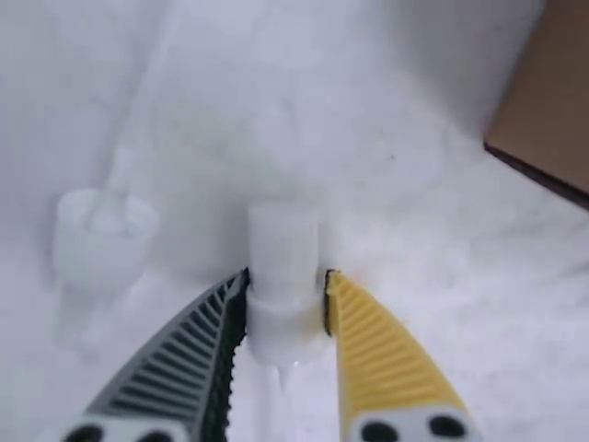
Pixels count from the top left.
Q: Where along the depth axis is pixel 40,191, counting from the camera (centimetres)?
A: approximately 13 cm
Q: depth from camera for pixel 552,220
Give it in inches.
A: approximately 5 in
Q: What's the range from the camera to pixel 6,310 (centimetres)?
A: approximately 14 cm
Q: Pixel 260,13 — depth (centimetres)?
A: approximately 11 cm
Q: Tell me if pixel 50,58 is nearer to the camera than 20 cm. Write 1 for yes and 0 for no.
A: 1
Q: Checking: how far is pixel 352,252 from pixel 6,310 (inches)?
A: approximately 5 in
